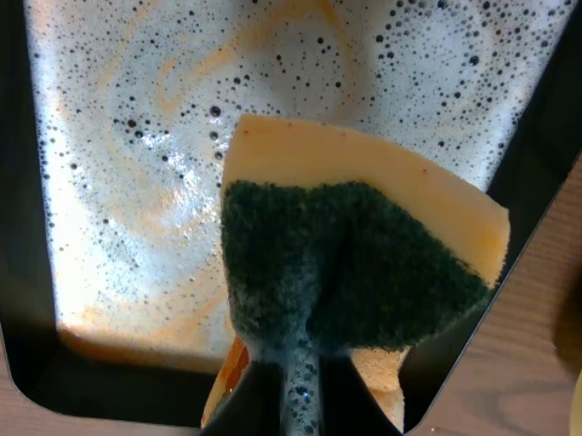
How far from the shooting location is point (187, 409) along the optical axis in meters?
0.20

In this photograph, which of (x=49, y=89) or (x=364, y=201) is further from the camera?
(x=49, y=89)

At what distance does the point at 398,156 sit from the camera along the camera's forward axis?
7.4cm

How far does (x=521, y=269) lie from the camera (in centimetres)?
20.2

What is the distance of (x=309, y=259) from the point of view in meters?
0.07

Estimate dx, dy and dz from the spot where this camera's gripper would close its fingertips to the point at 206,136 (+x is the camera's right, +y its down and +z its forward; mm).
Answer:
(-34, -66, 59)

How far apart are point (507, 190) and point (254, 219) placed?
129mm

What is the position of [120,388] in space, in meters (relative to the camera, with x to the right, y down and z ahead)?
(-0.087, 0.087, 0.202)

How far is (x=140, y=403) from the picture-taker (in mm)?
198

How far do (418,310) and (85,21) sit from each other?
0.14m

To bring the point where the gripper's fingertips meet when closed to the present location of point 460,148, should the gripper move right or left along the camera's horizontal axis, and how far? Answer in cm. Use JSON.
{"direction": "right", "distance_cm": 6.7}

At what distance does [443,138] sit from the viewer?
0.16 m

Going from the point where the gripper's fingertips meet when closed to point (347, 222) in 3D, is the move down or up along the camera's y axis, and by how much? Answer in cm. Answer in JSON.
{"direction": "up", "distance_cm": 3.3}

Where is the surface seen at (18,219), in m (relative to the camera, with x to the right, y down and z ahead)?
(-0.106, 0.001, 0.155)

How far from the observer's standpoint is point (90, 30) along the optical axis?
0.14m

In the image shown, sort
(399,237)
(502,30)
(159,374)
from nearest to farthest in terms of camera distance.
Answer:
1. (399,237)
2. (502,30)
3. (159,374)

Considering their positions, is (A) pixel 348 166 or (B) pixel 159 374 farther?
(B) pixel 159 374

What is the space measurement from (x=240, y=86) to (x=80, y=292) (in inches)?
4.98

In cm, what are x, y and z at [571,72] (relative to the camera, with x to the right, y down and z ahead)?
(9.9, -5.1, 13.5)

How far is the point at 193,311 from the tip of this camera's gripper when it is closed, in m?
0.12

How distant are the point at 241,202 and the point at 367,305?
3.0 cm

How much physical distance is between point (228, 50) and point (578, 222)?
0.18 m

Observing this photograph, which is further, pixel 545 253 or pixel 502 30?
pixel 545 253

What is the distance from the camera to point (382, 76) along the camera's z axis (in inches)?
5.68

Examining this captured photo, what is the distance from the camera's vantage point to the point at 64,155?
0.517 feet

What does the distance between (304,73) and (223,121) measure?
0.04 metres

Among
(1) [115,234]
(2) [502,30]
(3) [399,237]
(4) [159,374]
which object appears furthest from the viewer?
(4) [159,374]
